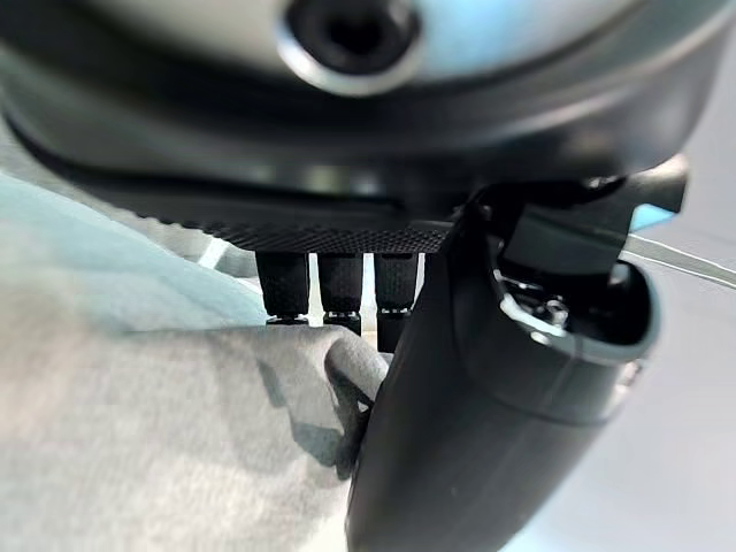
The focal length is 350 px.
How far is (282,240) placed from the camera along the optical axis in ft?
0.285

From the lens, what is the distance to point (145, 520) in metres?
0.087

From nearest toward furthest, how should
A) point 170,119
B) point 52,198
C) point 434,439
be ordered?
point 170,119 → point 434,439 → point 52,198

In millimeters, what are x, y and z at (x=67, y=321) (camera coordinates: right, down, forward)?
(-87, 9, 95)

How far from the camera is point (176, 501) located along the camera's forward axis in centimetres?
9.1

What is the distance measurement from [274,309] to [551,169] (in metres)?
0.104

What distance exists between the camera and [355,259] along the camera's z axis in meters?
0.124

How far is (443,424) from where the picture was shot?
7.5 centimetres

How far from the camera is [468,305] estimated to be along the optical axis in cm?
6.4

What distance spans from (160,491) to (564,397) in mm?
100

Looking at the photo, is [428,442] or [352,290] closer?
[428,442]

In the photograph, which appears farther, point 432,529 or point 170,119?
point 432,529

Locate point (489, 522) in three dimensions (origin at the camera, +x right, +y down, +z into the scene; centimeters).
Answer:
(2.4, 5.4, 8.1)

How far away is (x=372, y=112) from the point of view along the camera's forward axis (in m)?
0.051

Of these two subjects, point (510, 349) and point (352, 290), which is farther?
point (352, 290)

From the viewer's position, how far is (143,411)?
9.4 centimetres

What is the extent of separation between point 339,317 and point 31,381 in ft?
0.297

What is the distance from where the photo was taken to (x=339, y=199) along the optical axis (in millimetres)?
63

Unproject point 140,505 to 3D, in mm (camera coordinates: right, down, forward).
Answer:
(-61, 54, 87)

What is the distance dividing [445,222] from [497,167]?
0.64 inches

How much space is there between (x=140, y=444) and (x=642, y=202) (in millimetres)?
126

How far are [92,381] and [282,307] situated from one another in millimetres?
58

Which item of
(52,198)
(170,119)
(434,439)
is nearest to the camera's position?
(170,119)
